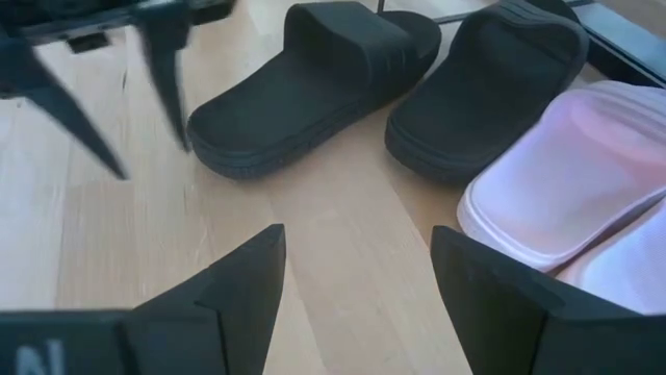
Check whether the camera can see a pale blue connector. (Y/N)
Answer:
N
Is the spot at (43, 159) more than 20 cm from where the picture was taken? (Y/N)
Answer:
Y
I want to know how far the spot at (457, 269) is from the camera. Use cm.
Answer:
8.8
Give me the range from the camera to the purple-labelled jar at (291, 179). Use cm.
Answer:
Not in this picture
